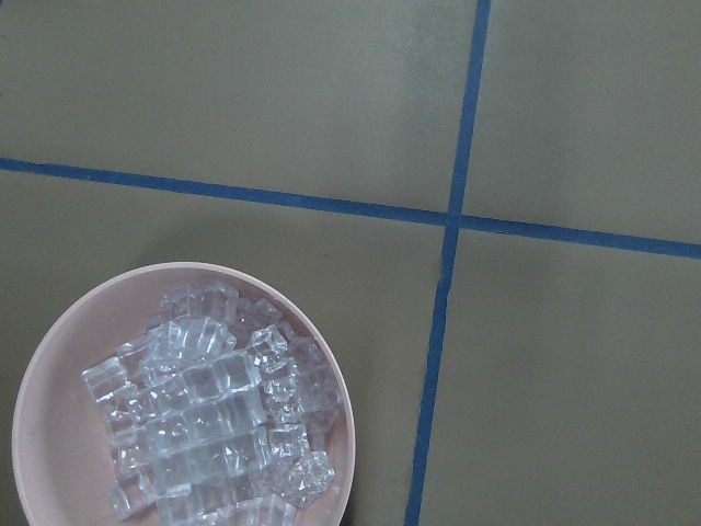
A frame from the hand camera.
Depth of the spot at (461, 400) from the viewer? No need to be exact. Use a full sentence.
Looking through the camera, the spot at (461, 400) is about 36 cm away.
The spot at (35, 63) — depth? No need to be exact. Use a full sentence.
Seen from the camera, the spot at (35, 63) lies at a depth of 42 cm.
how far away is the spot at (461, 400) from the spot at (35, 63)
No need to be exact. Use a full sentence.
The actual distance between the spot at (35, 63) and the spot at (461, 400) is close to 44 cm.
